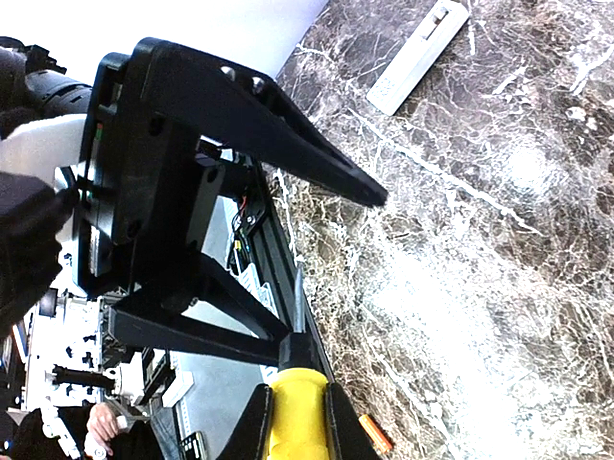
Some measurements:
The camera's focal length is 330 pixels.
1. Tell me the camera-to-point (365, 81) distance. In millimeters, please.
378 mm
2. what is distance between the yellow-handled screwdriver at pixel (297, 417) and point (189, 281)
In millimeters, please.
92 mm
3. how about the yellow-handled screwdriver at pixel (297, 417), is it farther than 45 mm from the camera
yes
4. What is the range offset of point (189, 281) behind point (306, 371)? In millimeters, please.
56 mm
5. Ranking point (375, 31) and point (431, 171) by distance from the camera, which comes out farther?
point (375, 31)
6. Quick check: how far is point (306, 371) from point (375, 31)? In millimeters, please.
435 mm
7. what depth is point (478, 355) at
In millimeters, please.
210 mm
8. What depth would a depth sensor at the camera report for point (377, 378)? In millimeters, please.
279 mm
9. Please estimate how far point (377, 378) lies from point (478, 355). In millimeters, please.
102 mm
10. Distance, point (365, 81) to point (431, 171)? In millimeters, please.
168 mm
